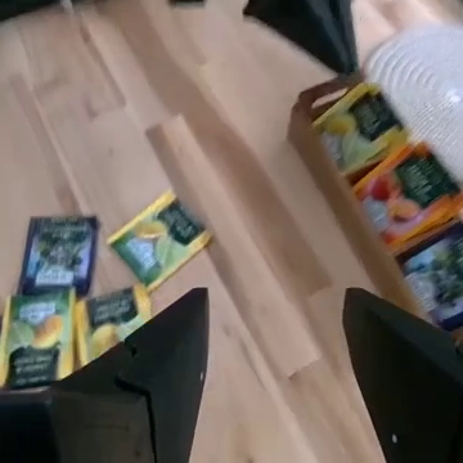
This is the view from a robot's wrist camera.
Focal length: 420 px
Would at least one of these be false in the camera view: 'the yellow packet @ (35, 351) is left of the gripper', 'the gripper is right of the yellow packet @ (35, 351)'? No.
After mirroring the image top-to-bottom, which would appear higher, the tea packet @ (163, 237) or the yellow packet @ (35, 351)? The yellow packet.
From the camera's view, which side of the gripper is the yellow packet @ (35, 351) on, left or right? Left.
